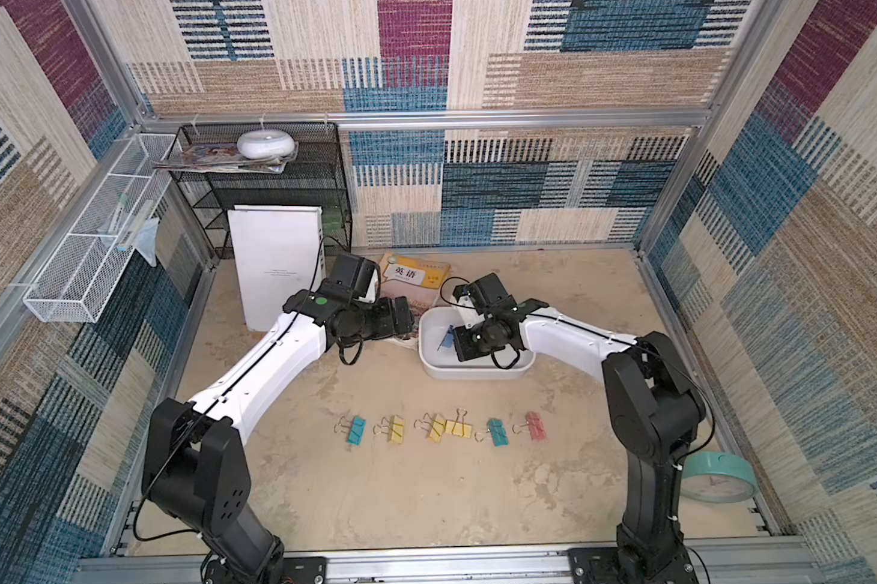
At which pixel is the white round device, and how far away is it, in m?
(263, 144), 0.879 m
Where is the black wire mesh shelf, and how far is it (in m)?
(314, 177), 1.100 m
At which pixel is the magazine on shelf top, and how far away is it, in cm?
(226, 157), 92.0 cm
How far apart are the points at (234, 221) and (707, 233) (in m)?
1.010
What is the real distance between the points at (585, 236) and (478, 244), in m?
0.294
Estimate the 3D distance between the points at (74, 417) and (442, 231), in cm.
88.6
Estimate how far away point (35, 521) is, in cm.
68.7
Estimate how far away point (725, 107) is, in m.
0.932
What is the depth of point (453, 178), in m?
1.102
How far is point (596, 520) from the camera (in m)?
0.809
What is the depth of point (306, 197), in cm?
112.5
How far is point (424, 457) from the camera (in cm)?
88.9
